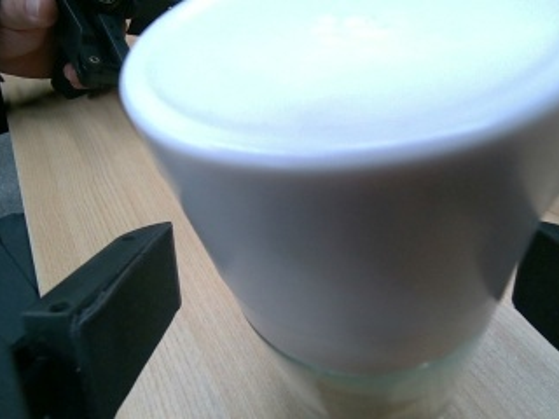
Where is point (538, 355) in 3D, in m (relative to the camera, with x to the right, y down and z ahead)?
(0.080, 0.045, 0.110)

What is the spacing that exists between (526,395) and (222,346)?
96mm

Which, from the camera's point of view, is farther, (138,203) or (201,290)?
(138,203)

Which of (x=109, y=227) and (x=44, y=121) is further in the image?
(x=44, y=121)

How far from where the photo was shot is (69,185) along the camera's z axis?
211 millimetres

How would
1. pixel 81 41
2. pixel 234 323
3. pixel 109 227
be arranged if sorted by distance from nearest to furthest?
pixel 234 323 < pixel 109 227 < pixel 81 41

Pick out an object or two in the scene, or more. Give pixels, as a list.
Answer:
- jar [351,191]

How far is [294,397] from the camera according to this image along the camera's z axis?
0.12 meters

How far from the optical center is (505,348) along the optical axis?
11.3cm

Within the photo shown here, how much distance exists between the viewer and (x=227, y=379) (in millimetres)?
125

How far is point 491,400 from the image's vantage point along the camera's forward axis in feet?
0.34

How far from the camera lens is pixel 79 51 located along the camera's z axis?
0.24m

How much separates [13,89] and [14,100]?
0.02 m

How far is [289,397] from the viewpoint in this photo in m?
0.12

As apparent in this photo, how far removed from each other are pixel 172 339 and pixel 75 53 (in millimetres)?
197

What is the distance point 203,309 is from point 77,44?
7.61 inches

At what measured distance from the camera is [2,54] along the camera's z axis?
254mm

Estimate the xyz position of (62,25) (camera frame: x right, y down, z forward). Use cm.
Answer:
(-13.3, -11.4, 24.4)
